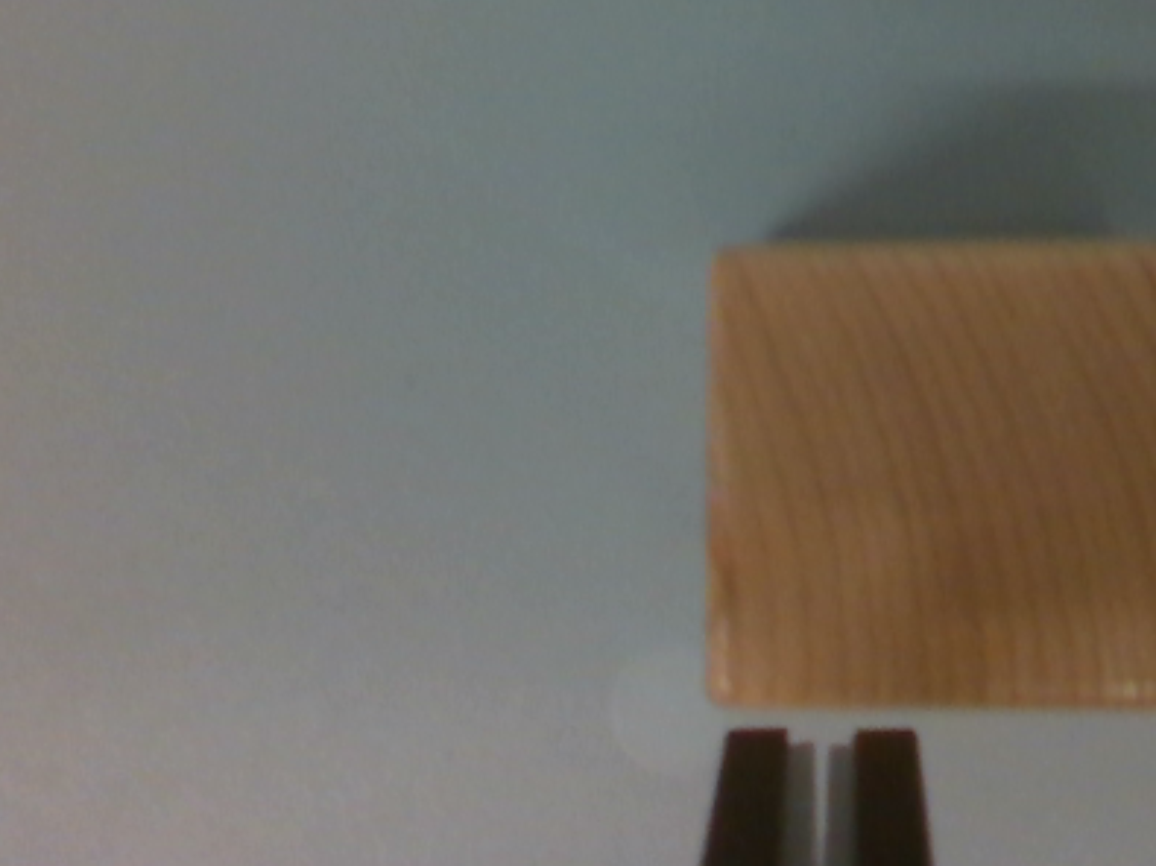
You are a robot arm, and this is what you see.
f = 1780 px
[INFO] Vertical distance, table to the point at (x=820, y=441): 45 millimetres
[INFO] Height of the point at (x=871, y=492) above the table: 45 millimetres
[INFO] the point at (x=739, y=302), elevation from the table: 45 millimetres
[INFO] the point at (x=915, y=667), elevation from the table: 44 millimetres
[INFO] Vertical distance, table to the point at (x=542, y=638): 0 millimetres
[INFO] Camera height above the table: 210 millimetres
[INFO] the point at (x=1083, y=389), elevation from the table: 45 millimetres
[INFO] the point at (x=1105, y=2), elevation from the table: 0 millimetres
